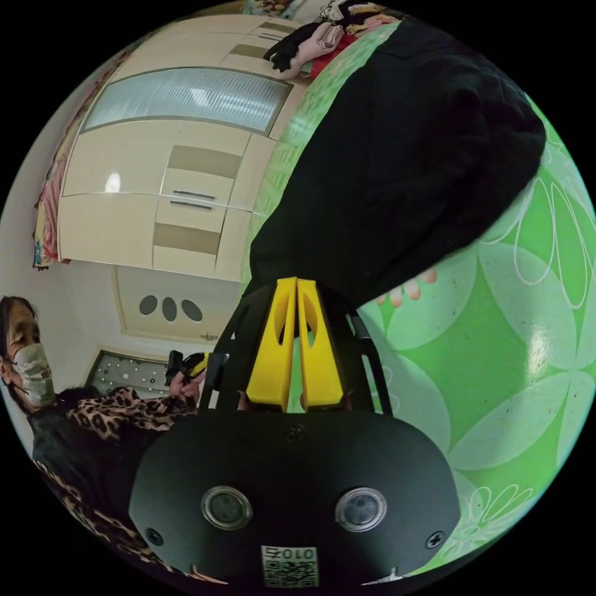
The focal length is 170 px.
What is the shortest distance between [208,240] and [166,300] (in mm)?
1336

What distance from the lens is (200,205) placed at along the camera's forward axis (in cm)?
78.6

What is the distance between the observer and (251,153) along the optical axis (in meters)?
0.714

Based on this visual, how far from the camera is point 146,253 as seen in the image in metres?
0.799

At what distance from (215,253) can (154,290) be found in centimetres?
130.1

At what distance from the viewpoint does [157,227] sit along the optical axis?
0.751 metres

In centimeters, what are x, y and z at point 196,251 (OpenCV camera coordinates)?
(-62.8, -32.3, 92.2)

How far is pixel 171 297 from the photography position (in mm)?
1711

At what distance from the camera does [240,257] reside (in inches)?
41.13

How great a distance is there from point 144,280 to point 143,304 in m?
0.337

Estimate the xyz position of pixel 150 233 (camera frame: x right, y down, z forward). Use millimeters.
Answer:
(-882, -420, 750)

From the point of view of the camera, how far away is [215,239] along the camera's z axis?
3.042ft

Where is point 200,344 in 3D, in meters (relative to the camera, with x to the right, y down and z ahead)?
(-1.361, 0.559, 2.129)

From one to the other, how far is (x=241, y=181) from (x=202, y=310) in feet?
5.365

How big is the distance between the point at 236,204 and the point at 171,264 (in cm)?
55.4

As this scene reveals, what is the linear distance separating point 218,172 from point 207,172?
2.47 inches

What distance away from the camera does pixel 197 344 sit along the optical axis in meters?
2.111

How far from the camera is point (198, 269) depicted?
993 millimetres
